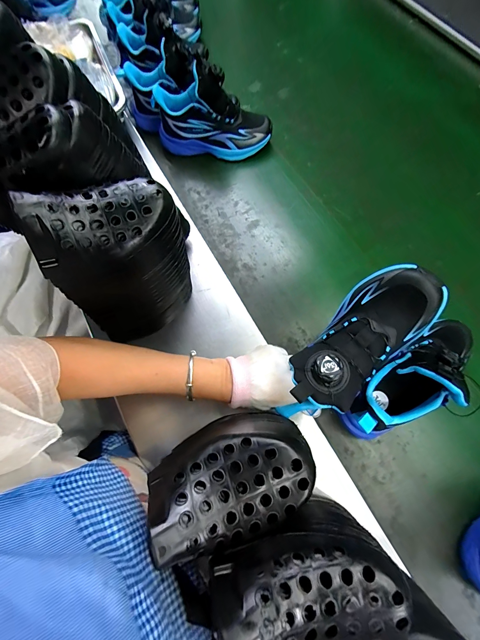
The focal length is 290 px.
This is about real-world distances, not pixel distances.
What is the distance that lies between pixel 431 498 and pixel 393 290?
1.020 ft

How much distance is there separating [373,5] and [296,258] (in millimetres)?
774

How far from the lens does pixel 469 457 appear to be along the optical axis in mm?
407

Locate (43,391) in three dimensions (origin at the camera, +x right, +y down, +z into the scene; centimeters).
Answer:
(-18.4, 6.7, 27.2)

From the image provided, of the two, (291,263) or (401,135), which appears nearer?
(291,263)

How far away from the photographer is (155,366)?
1.123 ft

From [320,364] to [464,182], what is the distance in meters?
0.553

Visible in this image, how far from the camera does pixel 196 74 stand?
48.8cm

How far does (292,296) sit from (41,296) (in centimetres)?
45.6

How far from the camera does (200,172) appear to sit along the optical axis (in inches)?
23.83

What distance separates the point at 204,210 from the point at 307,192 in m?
0.205

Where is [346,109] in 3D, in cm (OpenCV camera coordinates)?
(24.6, -48.4, 66.5)

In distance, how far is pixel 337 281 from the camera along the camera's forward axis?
50.2 cm

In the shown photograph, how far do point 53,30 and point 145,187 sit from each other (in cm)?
63.1

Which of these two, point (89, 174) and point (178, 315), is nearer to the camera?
point (89, 174)

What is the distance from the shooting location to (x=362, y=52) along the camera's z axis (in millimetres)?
733

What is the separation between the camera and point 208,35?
0.717 m

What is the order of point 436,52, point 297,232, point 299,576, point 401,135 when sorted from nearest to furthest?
1. point 299,576
2. point 297,232
3. point 401,135
4. point 436,52

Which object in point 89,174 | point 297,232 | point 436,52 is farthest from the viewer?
point 436,52

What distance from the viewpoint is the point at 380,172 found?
58.5cm

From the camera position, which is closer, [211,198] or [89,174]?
[89,174]

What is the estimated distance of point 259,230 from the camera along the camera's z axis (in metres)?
0.543

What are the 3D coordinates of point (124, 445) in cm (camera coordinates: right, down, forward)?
(-17.0, 18.5, 42.7)
